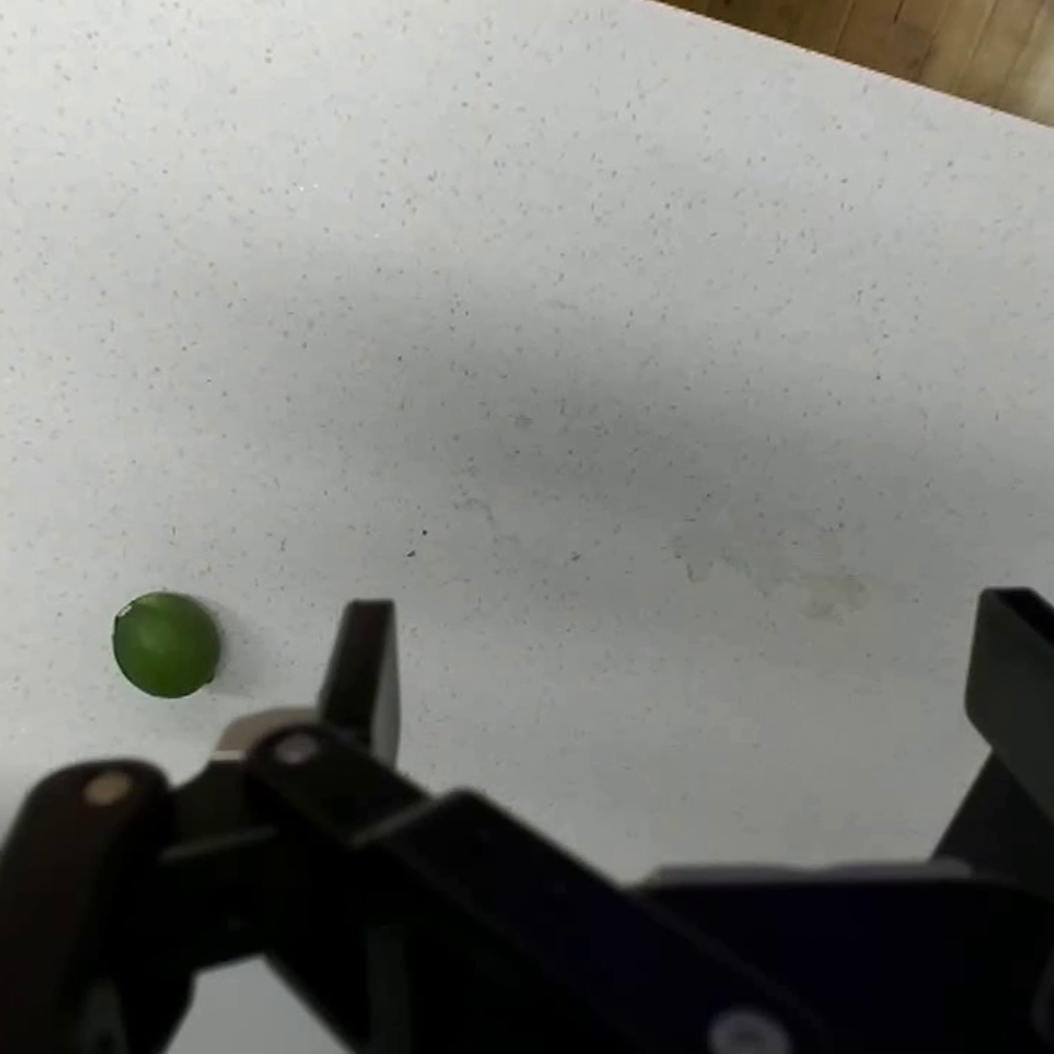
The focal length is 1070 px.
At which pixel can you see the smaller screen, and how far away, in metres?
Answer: No smaller screen in view
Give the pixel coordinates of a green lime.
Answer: (166,646)
